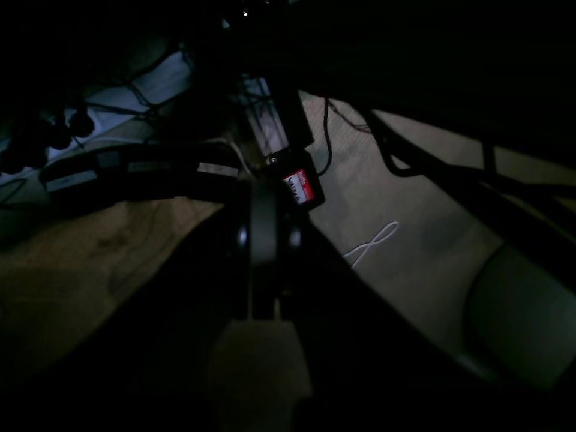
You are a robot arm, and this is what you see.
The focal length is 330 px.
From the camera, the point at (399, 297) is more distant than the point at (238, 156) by 42 cm.
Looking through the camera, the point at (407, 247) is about 101 cm away.
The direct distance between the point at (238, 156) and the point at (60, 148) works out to 32 cm.
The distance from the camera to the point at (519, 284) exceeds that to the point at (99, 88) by 56 cm.
